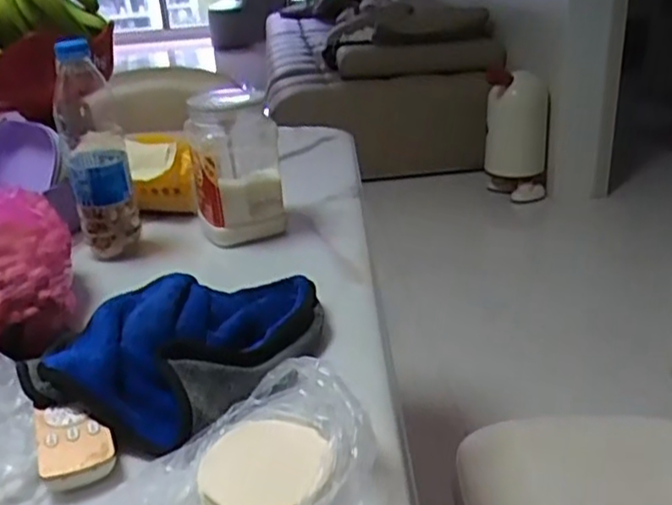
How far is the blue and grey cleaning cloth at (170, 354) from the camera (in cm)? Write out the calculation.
Edge pixels: (18, 375), (321, 310)
Actual span ~ 24.9 cm
Span in pixels = sqrt((321 - 18)**2 + (375 - 310)**2) = 310 px
Focal length ~ 670 px
Depth = focal length * actual span / span in pixels = 670 * 24.9 / 310 = 53.8 cm
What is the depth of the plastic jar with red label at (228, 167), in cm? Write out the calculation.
Edge pixels: (223, 89), (250, 241)
Actual span ~ 17.0 cm
Span in pixels = sqrt((250 - 223)**2 + (241 - 89)**2) = 154 px
Depth = focal length * actual span / span in pixels = 670 * 17.0 / 154 = 74.0 cm
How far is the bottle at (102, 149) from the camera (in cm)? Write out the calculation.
Edge pixels: (67, 39), (120, 254)
Actual span ~ 22.8 cm
Span in pixels = sqrt((120 - 67)**2 + (254 - 39)**2) = 221 px
Depth = focal length * actual span / span in pixels = 670 * 22.8 / 221 = 69.1 cm
